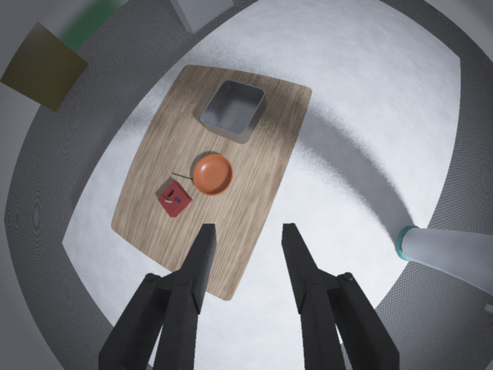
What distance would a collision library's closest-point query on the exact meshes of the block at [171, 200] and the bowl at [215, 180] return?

3.1 centimeters.

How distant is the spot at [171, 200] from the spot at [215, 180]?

11.7 centimeters.

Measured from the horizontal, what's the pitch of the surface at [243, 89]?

90°.

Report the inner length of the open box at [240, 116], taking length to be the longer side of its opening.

13.0 centimeters.

